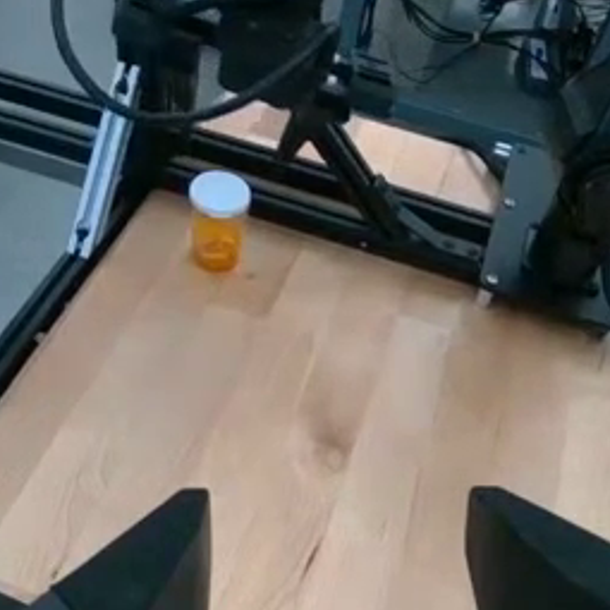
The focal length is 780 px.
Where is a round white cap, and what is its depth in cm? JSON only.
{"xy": [218, 192], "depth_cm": 59.0}
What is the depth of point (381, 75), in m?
0.496
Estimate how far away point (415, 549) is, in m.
0.497
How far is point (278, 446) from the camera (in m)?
0.534
